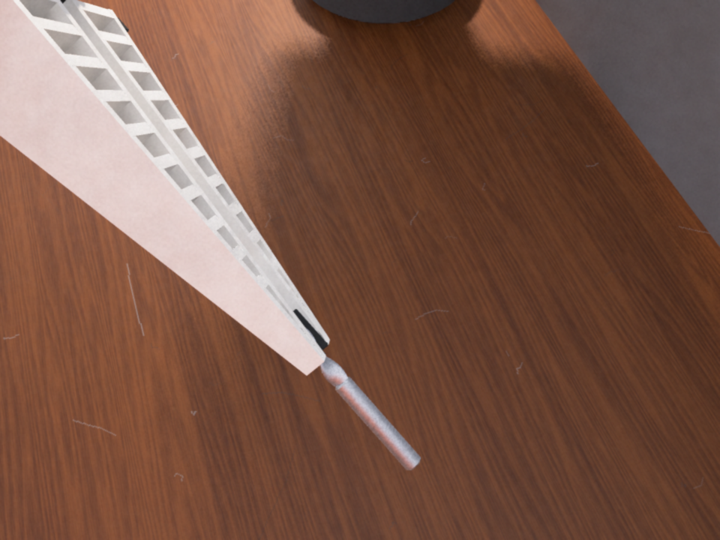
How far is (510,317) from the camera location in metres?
0.435

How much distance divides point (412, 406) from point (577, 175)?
0.193 meters

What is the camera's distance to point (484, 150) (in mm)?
503

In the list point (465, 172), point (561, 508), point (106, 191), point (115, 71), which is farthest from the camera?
point (465, 172)

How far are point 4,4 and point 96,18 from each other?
0.056m

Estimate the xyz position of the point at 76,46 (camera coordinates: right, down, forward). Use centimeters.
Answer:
(-7.1, -5.6, 19.2)

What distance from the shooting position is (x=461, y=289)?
1.460 ft

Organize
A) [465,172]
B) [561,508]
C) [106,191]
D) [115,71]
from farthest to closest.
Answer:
[465,172] → [561,508] → [115,71] → [106,191]

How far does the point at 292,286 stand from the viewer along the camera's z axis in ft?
0.733

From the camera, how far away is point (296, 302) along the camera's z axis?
0.716ft

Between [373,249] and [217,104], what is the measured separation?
161 millimetres

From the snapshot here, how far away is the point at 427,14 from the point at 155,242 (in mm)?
434

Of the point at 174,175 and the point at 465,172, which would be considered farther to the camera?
the point at 465,172

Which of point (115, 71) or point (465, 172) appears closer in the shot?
point (115, 71)

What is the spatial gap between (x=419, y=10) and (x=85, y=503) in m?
0.400

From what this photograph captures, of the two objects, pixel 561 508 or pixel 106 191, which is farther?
pixel 561 508

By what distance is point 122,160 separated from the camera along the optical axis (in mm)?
180

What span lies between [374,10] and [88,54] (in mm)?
397

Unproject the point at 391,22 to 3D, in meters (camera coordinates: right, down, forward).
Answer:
(0.024, -0.183, 0.567)

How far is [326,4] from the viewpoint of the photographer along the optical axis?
571 mm

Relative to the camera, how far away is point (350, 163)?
0.497 m

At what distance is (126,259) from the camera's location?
1.502 feet

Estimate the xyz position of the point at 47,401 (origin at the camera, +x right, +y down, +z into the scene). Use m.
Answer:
(-0.167, 0.070, 0.408)
